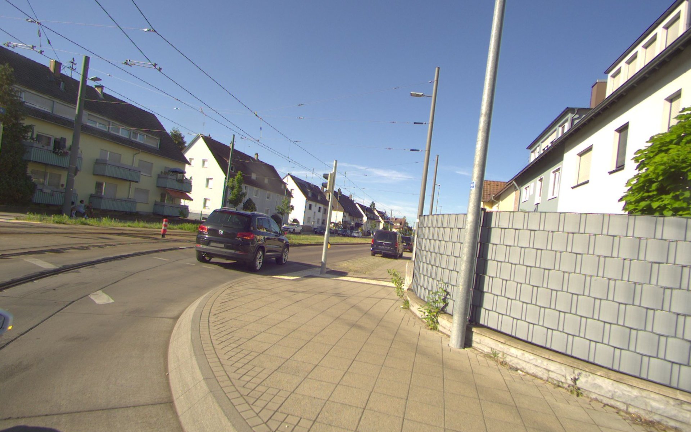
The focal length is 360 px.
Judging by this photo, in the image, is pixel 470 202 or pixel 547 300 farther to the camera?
pixel 470 202

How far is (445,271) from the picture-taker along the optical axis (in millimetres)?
5402

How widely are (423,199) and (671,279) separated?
15.0 metres

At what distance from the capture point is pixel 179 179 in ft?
134

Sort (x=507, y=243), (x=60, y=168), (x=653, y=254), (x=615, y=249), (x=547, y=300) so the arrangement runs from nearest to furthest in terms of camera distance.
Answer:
(x=653, y=254) < (x=615, y=249) < (x=547, y=300) < (x=507, y=243) < (x=60, y=168)

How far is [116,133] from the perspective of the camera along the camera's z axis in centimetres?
3309

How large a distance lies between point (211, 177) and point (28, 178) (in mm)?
27764

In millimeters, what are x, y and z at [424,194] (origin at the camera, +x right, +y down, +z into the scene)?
(3895, -1536, 17939)

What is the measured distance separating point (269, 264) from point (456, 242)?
8887 millimetres

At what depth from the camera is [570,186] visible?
50.8ft

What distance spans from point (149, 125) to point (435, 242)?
4342 centimetres

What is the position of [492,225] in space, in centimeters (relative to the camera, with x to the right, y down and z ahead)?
(186, 0, 455)

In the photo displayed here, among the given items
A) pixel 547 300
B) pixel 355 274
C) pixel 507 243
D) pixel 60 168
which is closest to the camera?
pixel 547 300

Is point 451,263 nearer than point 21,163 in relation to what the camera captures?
Yes

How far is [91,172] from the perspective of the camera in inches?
1210

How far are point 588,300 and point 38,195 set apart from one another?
33.2 meters

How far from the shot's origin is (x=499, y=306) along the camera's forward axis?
4302 mm

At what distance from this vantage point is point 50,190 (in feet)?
86.6

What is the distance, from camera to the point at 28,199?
21.8m

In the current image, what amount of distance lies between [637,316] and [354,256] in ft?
66.9

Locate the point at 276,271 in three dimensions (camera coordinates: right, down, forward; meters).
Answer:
(-2.21, 1.40, 11.19)

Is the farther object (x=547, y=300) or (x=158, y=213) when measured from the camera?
(x=158, y=213)

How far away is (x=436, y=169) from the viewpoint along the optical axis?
36563 millimetres
